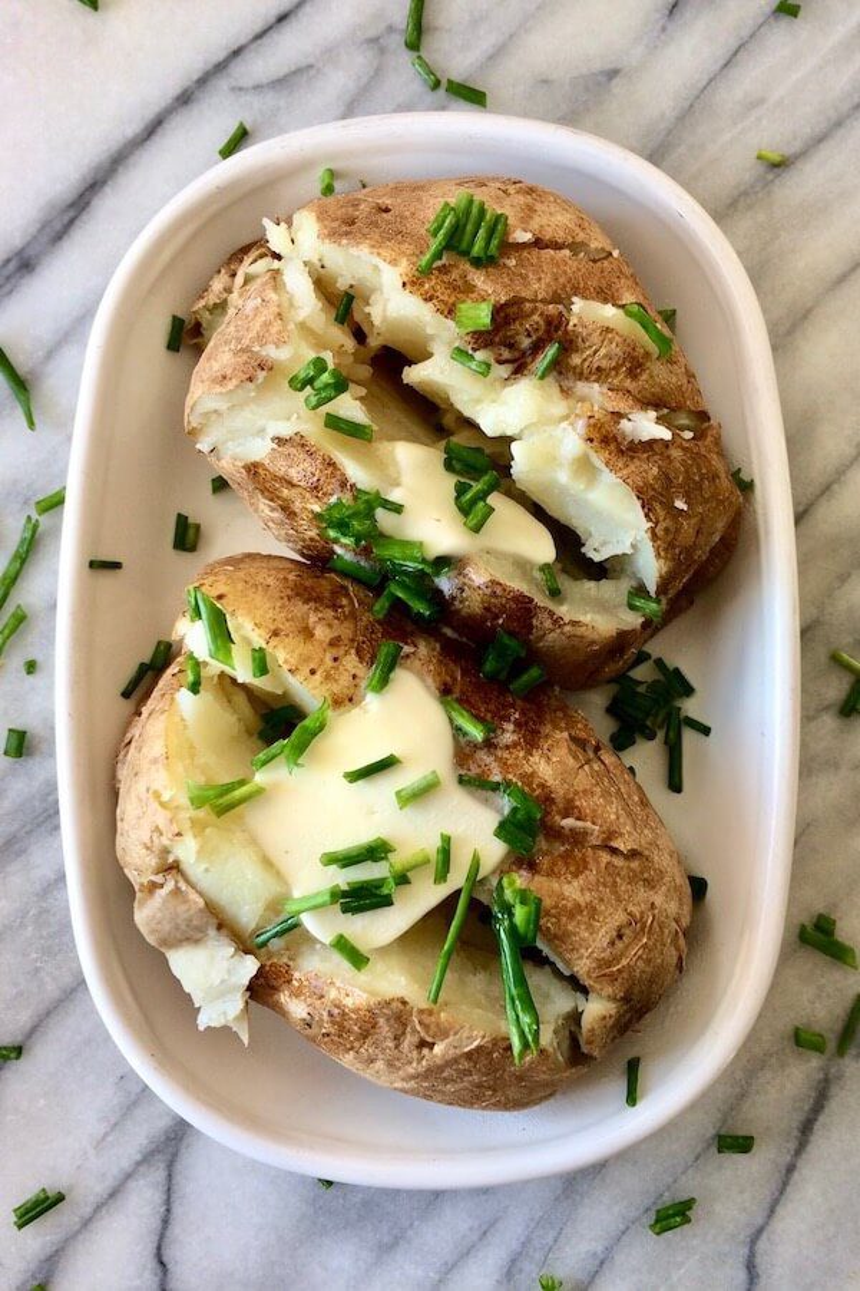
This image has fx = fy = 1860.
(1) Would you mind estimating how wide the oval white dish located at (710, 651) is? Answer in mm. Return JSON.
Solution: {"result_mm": 163}
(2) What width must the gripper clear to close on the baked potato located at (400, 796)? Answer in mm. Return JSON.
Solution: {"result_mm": 86}
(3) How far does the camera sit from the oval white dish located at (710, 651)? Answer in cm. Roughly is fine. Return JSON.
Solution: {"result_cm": 42}
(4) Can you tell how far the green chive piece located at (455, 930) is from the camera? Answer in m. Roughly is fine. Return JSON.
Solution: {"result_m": 0.36}
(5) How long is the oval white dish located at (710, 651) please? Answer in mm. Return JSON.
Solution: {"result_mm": 234}
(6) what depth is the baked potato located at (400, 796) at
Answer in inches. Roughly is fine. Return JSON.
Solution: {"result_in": 14}
